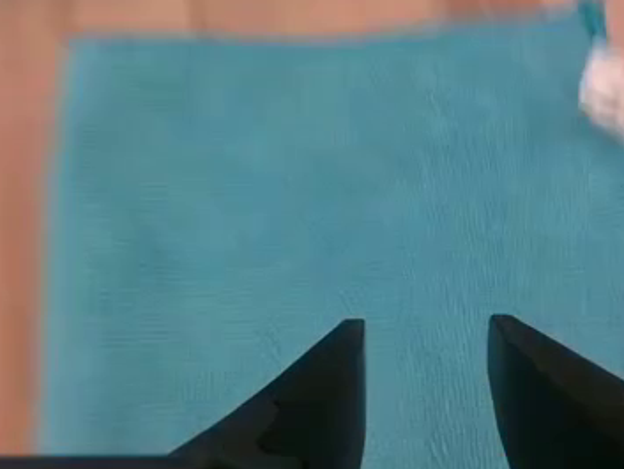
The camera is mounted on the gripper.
the spot at pixel (60, 112) to the spot at pixel (87, 450) depth separation: 5.0 cm
Euclidean distance the spot at pixel (60, 112) to the spot at pixel (303, 234): 10.9 cm
depth gap the spot at pixel (303, 234) vs the spot at pixel (398, 423): 2.7 cm
farther from camera (the spot at pixel (557, 169) vs the spot at pixel (41, 73)): the spot at pixel (41, 73)
distance between the spot at pixel (45, 50) and the spot at pixel (557, 169): 20.8 cm
measured depth of the spot at pixel (45, 50): 24.4 cm
